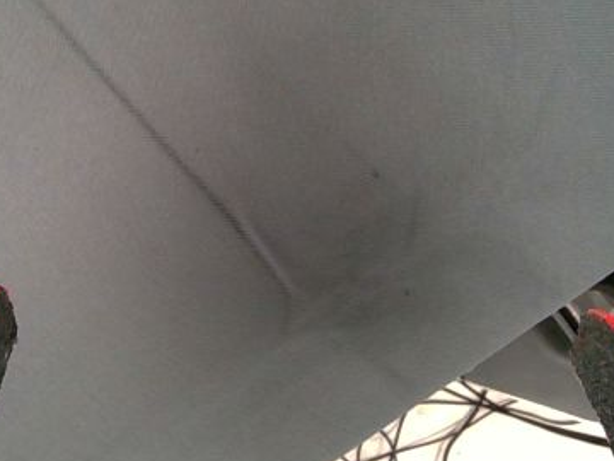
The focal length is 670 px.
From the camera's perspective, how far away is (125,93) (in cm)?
19.6

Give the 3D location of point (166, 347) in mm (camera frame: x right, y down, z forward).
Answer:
(-48, 40, 227)

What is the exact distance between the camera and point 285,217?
0.218 m

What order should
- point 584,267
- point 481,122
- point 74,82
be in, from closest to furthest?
point 74,82 < point 481,122 < point 584,267

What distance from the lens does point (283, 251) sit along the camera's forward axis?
22.2 cm

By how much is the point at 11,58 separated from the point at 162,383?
0.119 meters

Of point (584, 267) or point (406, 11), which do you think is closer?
point (406, 11)

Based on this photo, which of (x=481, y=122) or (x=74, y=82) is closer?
(x=74, y=82)

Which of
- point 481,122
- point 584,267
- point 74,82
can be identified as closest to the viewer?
point 74,82

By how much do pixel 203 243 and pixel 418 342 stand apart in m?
0.083

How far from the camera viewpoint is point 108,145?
201mm

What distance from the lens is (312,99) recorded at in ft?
0.678

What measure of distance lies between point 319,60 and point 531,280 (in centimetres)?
10.6

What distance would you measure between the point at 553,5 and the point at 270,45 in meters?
0.089

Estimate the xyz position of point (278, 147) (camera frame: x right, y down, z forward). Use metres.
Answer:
(-0.009, -0.026, 0.210)

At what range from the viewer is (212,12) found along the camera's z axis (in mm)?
192

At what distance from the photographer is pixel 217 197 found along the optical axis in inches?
8.35

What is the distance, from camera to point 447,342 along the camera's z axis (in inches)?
9.54

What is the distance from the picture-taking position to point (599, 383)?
0.100 metres

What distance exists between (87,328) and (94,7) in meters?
0.105

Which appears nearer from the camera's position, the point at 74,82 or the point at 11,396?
the point at 74,82

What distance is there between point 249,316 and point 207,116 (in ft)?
0.229

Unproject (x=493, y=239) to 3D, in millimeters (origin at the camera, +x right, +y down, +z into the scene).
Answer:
(62, 3, 232)
